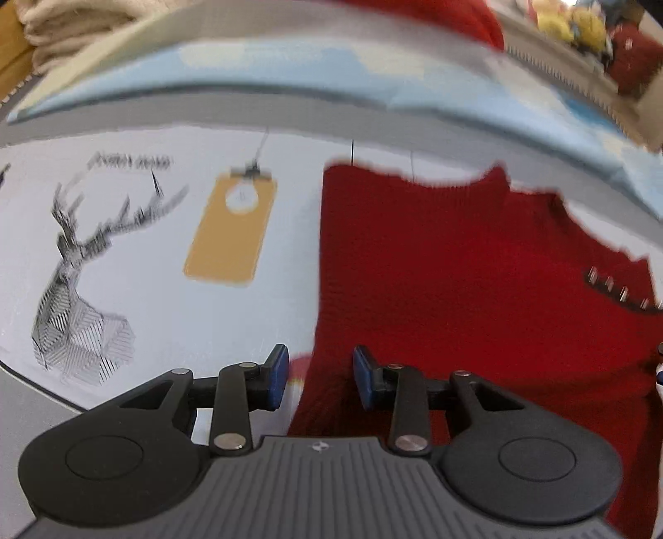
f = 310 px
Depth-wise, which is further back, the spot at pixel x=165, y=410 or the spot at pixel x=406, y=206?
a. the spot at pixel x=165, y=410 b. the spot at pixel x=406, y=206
b
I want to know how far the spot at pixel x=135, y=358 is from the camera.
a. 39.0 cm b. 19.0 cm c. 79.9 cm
b
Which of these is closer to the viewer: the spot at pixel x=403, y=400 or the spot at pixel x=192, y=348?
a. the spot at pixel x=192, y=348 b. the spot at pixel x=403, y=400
b
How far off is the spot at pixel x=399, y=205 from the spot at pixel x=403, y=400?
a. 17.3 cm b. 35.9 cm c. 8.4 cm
a
